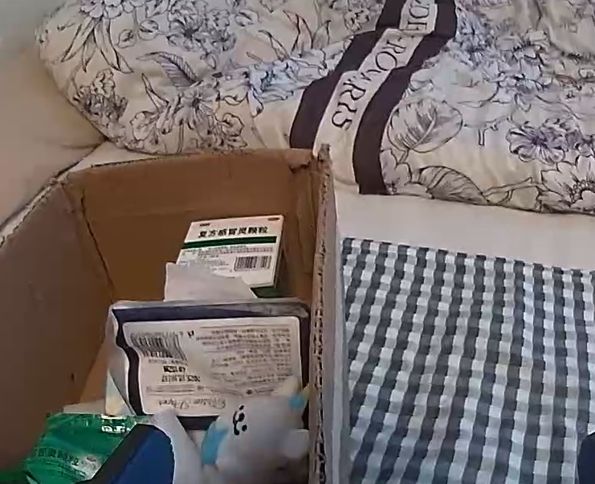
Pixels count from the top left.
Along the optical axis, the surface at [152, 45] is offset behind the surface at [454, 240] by 25.6cm.
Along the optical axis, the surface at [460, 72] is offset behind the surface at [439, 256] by 19.3cm.
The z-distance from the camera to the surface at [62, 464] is 20.0cm.
